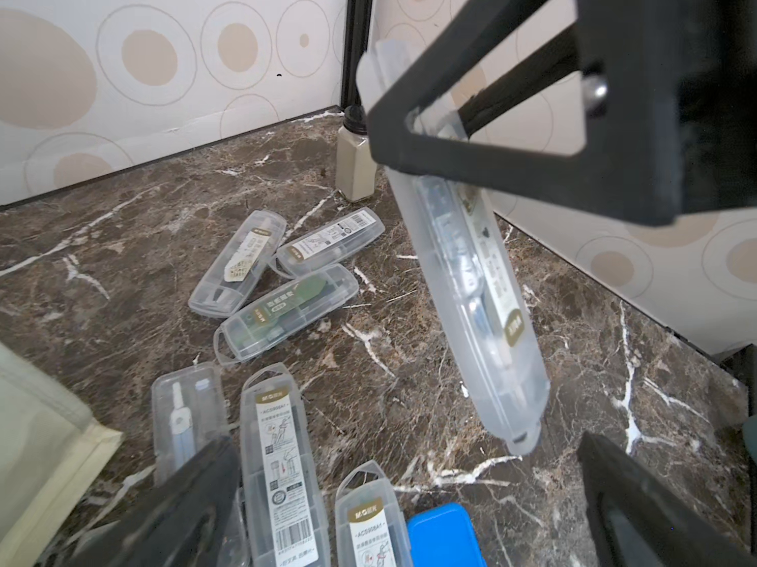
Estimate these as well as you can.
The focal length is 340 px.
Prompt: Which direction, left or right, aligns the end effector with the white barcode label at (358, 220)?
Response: left

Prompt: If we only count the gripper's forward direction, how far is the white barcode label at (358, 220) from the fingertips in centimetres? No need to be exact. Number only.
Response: 33

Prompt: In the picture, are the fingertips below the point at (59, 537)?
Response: no

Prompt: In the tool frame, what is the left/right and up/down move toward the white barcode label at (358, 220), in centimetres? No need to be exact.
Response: left: 6, down: 6

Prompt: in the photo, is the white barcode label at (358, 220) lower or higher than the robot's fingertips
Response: higher

